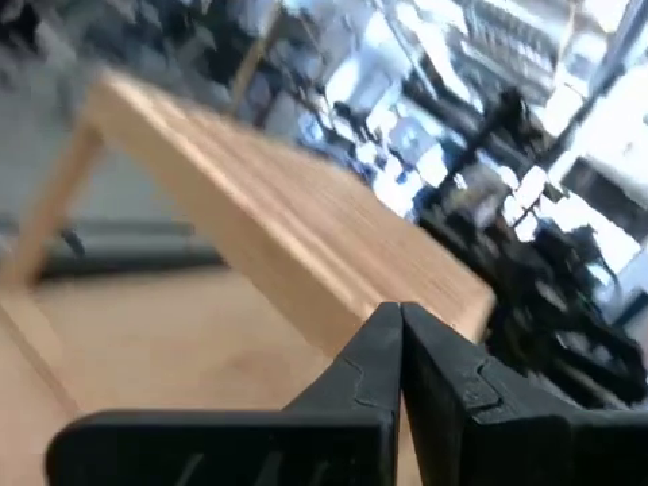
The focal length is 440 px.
Which lies at the greater depth: the point at x=73, y=348 or the point at x=428, y=135?
Options: the point at x=428, y=135 | the point at x=73, y=348
the point at x=428, y=135

Of the point at x=332, y=103 and the point at x=211, y=26, which sits deeper in the scene?
Options: the point at x=211, y=26 | the point at x=332, y=103
the point at x=332, y=103

Is the point at x=369, y=245 more in the foreground than the point at x=265, y=87?
Options: No | Yes
Yes

Could you estimate how far the point at x=579, y=64 is from the camera?
Options: 3.56 m | 6.93 m
3.56 m

